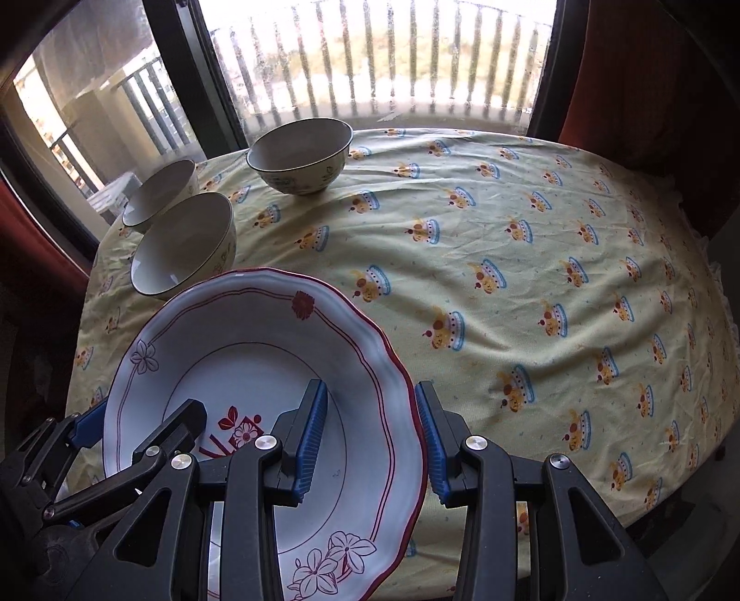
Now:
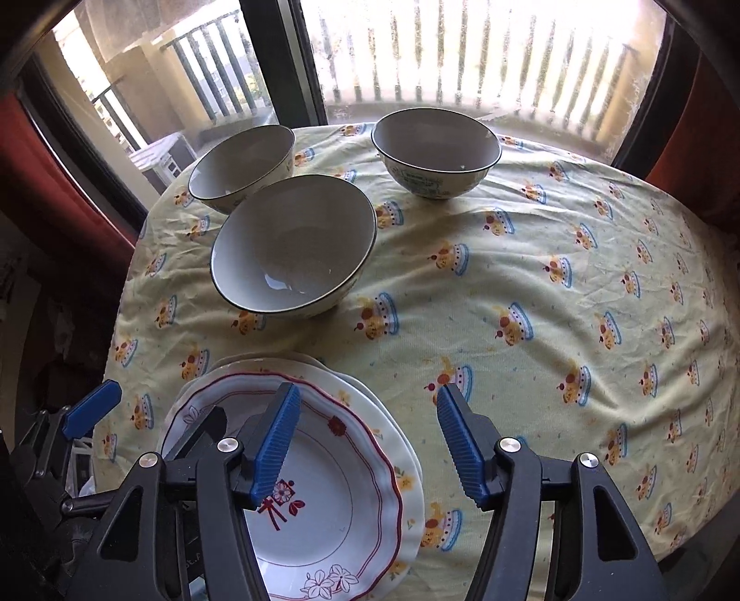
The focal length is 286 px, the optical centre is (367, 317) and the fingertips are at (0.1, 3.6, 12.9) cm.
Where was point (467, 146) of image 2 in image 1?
[326, 144]
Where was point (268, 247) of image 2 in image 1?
[172, 255]
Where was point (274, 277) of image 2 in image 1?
[177, 275]
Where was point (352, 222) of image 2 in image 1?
[217, 225]
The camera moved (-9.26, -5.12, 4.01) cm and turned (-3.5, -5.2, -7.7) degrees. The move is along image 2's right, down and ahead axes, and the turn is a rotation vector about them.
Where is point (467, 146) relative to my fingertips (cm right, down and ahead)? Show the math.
Match in image 1: (326, 144)
Lens distortion: too large to triangulate
Estimated depth ~ 24.9 cm
Right of the camera ~ 10.6 cm
Down from the camera ~ -18.1 cm
Offset = (right, down, depth) - fingertips = (10.6, -18.1, 24.9) - (0.1, 3.6, 12.9) = (10.5, -21.7, 12.0) cm
Is that point where the fingertips would close? no
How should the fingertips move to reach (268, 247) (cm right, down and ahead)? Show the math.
Match in image 1: (172, 255)
Lens distortion: too large to triangulate
Estimated depth ~ 22.4 cm
Right of the camera ~ -8.3 cm
Down from the camera ~ -5.8 cm
Offset = (right, down, depth) - fingertips = (-8.3, -5.8, 22.4) - (0.1, 3.6, 12.9) = (-8.4, -9.4, 9.5) cm
Is that point where the fingertips would close? no
